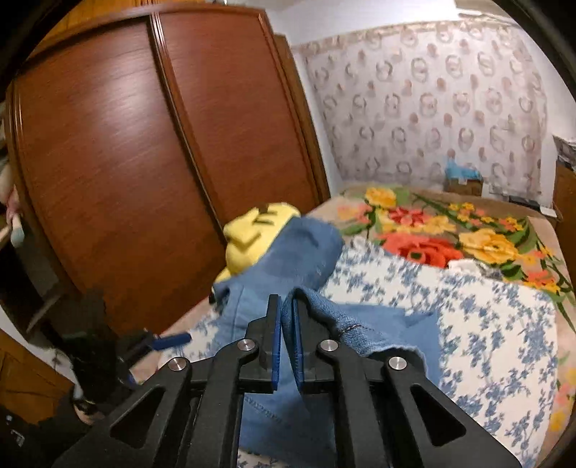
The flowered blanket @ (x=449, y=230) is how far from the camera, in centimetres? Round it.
86 cm

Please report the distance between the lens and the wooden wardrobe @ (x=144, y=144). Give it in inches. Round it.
26 in

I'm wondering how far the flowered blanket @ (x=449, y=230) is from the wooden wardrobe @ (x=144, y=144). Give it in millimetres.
1347 mm

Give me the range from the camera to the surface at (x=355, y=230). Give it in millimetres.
1042 mm

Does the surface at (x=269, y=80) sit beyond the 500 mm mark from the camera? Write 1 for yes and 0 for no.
1

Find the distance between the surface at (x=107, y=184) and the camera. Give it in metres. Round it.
0.60 m

